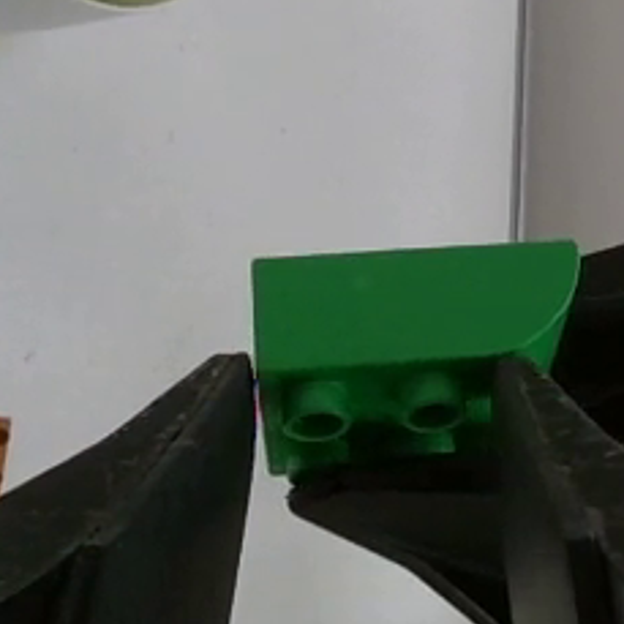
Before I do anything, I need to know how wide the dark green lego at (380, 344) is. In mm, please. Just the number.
29
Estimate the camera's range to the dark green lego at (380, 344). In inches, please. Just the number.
5.6
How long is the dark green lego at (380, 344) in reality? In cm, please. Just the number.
4.1
